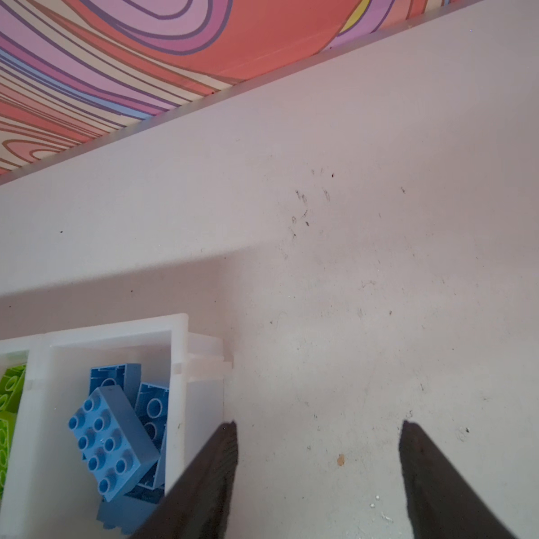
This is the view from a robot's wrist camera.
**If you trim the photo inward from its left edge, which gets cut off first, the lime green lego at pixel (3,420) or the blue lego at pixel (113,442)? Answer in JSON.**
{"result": "the lime green lego"}

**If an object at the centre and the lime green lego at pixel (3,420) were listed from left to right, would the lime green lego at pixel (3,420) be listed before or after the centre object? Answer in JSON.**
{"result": "before"}

